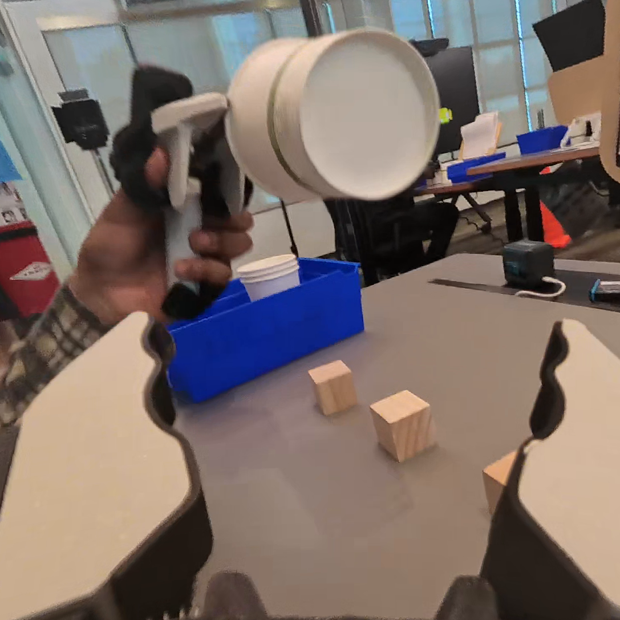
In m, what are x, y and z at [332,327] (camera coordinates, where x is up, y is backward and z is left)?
(-0.028, -0.662, -0.040)

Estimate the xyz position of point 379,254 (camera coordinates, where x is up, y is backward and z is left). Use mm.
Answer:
(318, -2718, -439)

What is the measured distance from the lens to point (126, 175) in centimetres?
31.2

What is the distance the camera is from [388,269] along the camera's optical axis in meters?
2.874

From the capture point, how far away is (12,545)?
66mm

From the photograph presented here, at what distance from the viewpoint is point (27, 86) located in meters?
4.388

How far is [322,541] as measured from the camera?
0.307 meters

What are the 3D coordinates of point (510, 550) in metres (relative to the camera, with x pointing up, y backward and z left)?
(-0.038, -0.066, -0.032)

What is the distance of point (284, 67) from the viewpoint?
220 mm

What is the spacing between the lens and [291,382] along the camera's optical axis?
0.581 meters

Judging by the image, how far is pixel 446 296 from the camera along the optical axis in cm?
74.2

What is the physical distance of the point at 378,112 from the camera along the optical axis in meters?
0.201
